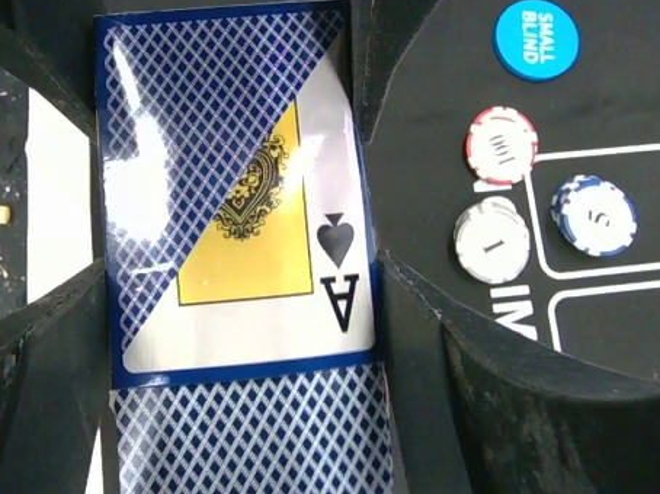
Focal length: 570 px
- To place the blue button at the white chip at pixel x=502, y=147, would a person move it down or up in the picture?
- Down
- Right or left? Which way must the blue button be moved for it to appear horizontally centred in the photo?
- Left
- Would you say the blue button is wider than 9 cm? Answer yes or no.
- No
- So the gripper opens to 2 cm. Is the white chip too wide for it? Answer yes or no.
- Yes
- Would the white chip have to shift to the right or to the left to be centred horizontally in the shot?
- Left
